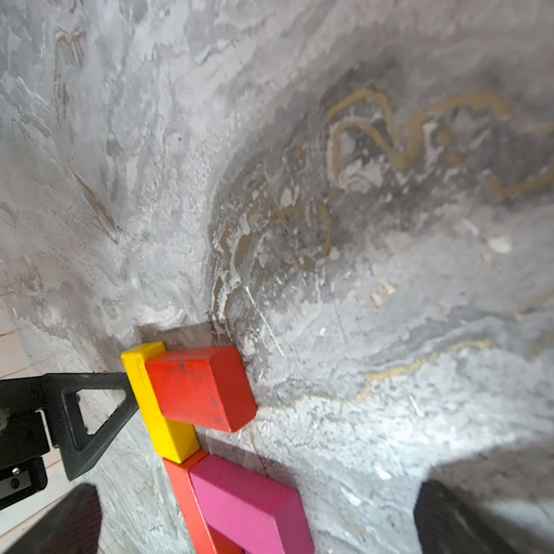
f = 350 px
Query: Of the magenta brick at x=254, y=509 and the yellow brick at x=175, y=438, which is a longer way from the camera?
Result: the yellow brick
Query: If you measured the magenta brick at x=254, y=509 with a tape, what would you get along its longest side?
Result: 6.5 cm
